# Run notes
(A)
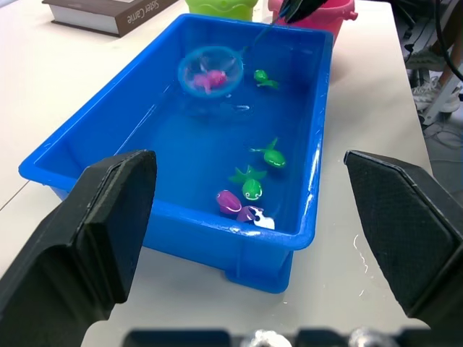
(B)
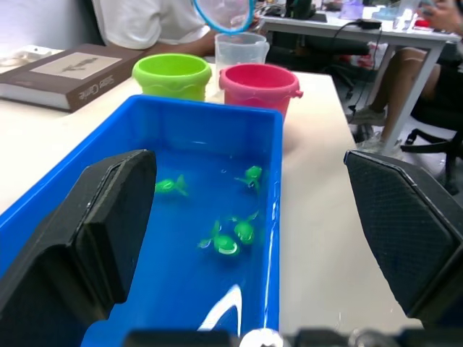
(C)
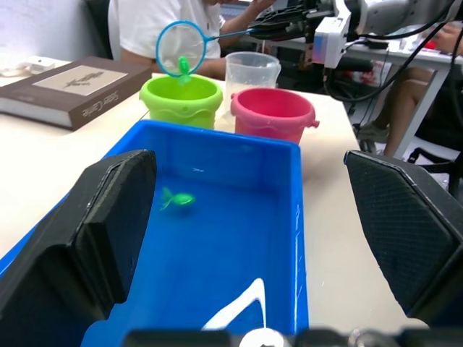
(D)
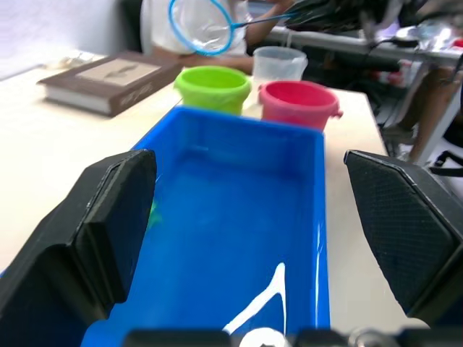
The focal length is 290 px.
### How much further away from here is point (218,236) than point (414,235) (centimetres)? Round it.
By about 21 centimetres.

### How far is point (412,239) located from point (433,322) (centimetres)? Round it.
Roughly 2 centimetres in a straight line.

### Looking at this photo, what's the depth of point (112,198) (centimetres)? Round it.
Its depth is about 6 centimetres.

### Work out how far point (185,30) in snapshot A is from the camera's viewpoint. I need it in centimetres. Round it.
Its depth is about 34 centimetres.

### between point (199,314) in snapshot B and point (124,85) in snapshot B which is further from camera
It would be point (124,85) in snapshot B.

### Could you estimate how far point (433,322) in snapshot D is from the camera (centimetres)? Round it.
The camera is 6 centimetres from point (433,322) in snapshot D.

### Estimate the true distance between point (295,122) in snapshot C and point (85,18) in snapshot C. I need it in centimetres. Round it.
They're about 83 centimetres apart.

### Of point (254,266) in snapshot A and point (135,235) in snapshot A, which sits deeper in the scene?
Farther: point (254,266) in snapshot A

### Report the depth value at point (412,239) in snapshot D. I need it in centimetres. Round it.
About 6 centimetres.

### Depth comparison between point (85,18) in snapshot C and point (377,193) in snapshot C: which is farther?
Looks like point (85,18) in snapshot C.

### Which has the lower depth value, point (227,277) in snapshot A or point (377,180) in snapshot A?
Point (377,180) in snapshot A, I think.

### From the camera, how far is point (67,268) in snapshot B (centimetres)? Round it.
It's about 6 centimetres away.

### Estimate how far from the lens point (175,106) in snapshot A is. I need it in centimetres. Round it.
Depth: 33 centimetres.

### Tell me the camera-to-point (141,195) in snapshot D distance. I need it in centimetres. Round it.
8 centimetres.

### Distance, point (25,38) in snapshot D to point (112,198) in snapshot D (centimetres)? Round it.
I get 78 centimetres.

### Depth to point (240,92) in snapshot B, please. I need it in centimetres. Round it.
Depth: 36 centimetres.

